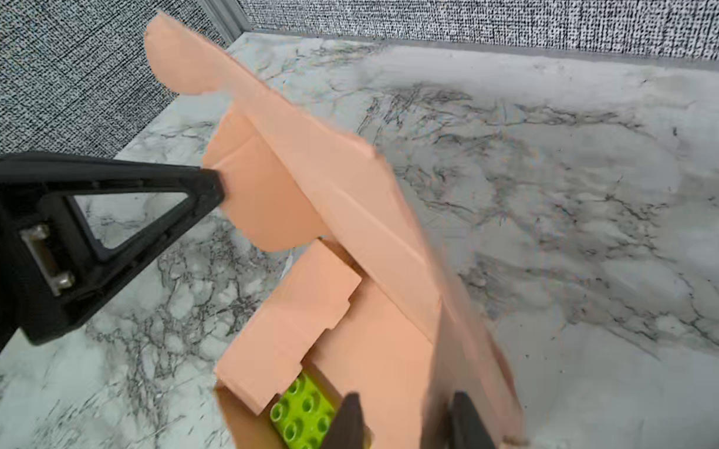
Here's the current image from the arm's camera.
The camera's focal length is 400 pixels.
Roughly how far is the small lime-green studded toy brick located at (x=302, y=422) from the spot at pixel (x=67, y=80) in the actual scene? 22.4 inches.
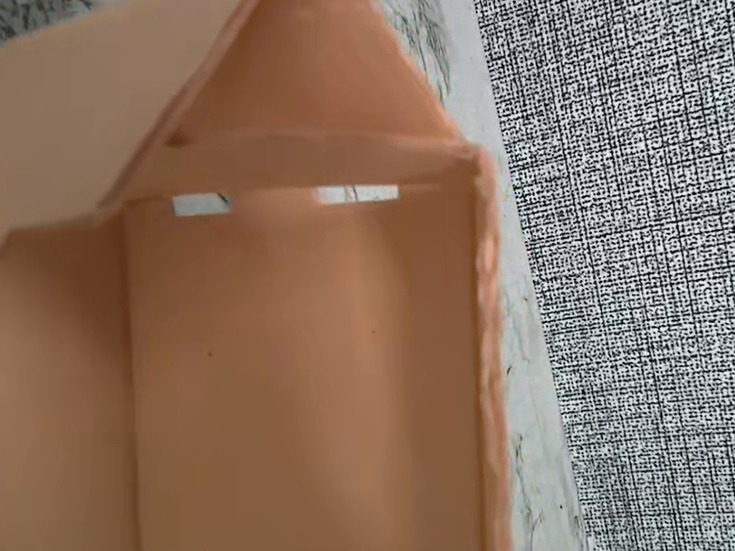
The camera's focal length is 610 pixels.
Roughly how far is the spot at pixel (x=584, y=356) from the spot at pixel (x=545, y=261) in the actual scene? 3.0 inches.
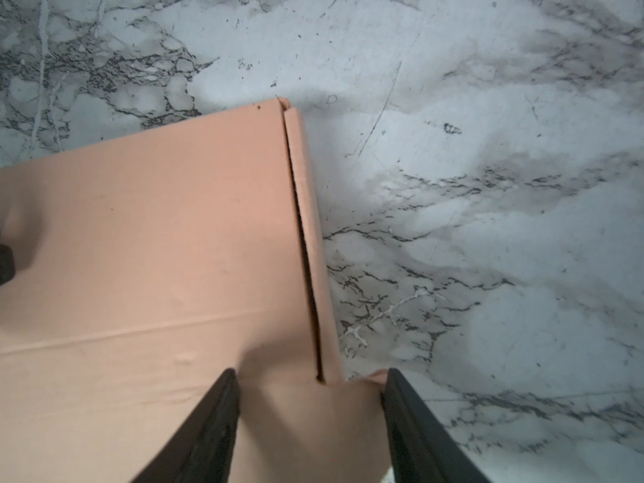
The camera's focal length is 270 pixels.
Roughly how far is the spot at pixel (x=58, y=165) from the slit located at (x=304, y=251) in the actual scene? 4.5 inches.
